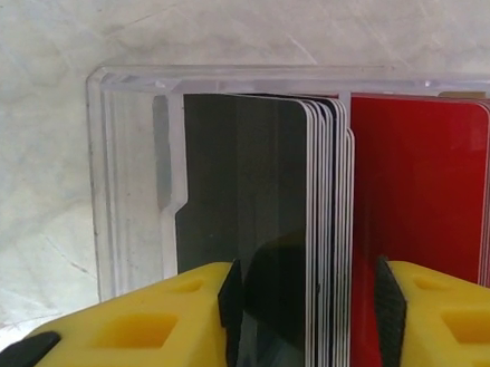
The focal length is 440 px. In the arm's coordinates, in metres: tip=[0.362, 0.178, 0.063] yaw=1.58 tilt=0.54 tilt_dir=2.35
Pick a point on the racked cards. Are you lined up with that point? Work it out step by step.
Racked cards: at (324, 185)
Spot straight below the gripper: (308, 285)
Gap right in the picture ≈ -0.003 m
Gap up in the picture ≈ 0.025 m
Picture right, in the arm's axes = (cos(yaw), sin(yaw)) = (cos(1.58), sin(1.58)) = (-0.009, 1.000)
Picture up, in the arm's axes = (-sin(yaw), cos(yaw)) = (-1.000, -0.009)
Move = gap right × picture right + gap up × picture up = -0.003 × (-0.009, 1.000) + 0.025 × (-1.000, -0.009) = (-0.025, -0.003) m
Goal = tip + move = (0.362, 0.178) + (-0.025, -0.003) = (0.337, 0.175) m
Length of the move = √((-0.025)² + (-0.003)²) = 0.025 m
Lined up (within 0.02 m)? 0.025 ≥ 0.02, so no
